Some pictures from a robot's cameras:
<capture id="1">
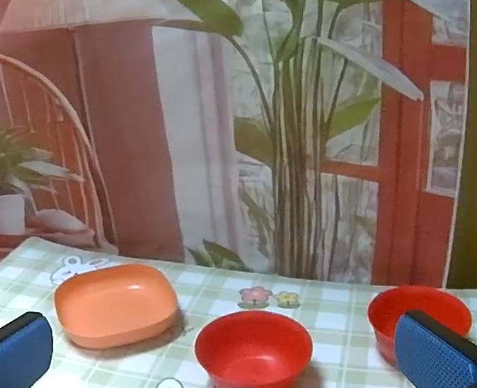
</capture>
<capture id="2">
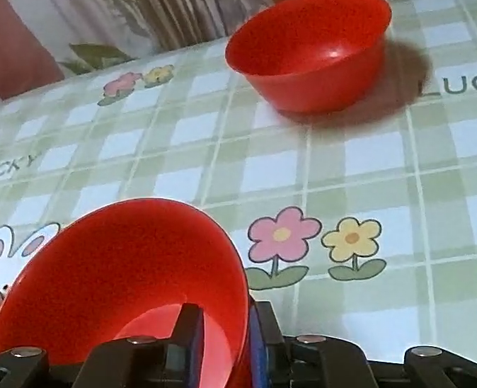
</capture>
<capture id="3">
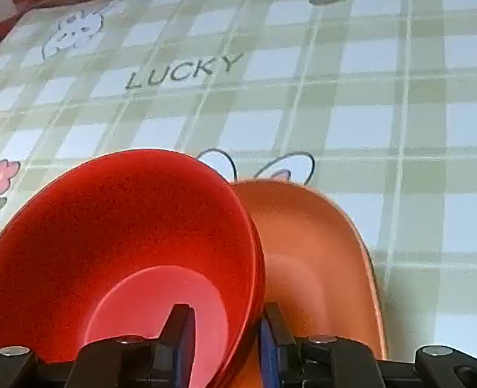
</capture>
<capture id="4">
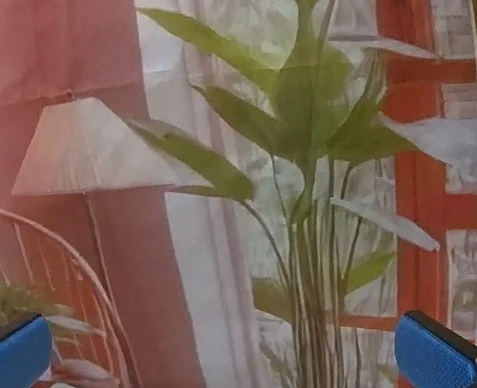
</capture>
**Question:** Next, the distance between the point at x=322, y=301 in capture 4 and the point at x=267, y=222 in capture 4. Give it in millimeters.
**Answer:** approximately 126 millimeters

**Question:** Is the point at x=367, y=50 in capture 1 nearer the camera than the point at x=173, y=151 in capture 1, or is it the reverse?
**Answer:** the point at x=367, y=50 in capture 1

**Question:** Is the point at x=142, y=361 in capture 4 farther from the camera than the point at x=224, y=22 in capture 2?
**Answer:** yes

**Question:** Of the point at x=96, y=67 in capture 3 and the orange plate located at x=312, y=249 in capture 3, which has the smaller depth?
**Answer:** the orange plate located at x=312, y=249 in capture 3

